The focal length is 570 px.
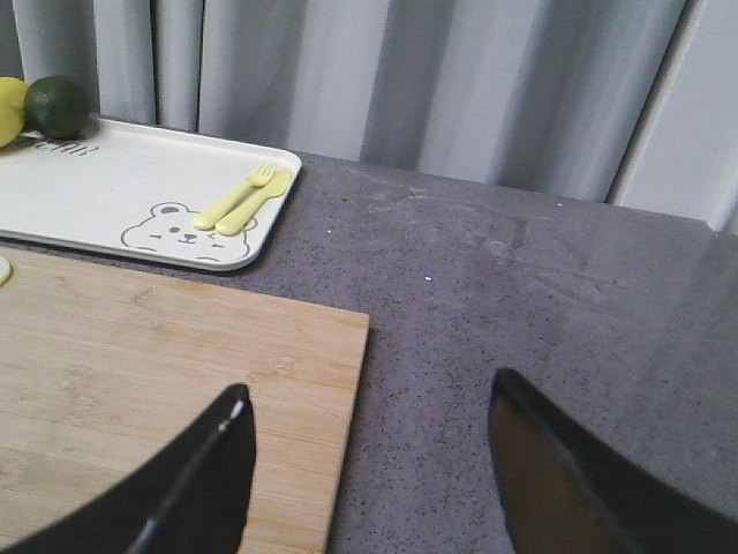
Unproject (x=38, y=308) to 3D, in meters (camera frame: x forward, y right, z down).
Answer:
(0.404, -0.230, 0.032)

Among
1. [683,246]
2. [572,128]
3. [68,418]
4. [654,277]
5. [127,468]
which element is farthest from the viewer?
[572,128]

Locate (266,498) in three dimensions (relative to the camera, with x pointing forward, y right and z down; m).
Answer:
(0.305, -0.053, 0.125)

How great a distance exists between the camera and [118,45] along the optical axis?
705 mm

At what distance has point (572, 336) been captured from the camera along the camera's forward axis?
0.489 m

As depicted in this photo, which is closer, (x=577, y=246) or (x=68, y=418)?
(x=68, y=418)

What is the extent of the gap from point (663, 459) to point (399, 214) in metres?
0.351

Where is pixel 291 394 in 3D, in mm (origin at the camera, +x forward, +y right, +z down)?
(370, -48, 85)

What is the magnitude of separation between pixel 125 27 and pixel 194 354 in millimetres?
489

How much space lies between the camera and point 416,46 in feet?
2.247

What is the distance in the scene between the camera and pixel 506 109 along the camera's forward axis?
0.701 meters

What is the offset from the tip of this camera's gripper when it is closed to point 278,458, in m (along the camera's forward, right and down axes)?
(0.210, -0.053, 0.080)

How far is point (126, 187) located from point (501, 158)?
45.0 cm

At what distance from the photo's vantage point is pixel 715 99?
0.644m

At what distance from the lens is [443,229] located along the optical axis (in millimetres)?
620

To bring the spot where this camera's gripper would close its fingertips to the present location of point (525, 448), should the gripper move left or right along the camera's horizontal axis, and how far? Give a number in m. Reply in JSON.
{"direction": "right", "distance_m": 0.023}

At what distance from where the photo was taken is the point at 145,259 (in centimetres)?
48.7

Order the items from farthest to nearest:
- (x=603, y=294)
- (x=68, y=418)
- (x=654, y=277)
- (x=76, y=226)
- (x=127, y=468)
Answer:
1. (x=654, y=277)
2. (x=603, y=294)
3. (x=76, y=226)
4. (x=68, y=418)
5. (x=127, y=468)

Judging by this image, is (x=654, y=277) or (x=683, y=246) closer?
(x=654, y=277)

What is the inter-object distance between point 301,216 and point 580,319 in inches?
11.53

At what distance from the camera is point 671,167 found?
0.692 m

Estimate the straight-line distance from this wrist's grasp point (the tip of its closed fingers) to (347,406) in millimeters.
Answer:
258

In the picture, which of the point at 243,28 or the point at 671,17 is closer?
the point at 671,17

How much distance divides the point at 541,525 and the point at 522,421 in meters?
0.015

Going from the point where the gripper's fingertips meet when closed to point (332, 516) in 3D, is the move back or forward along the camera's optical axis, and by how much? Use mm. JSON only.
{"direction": "forward", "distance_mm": 201}

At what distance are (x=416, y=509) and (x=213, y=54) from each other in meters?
0.587

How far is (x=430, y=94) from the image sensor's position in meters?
0.710
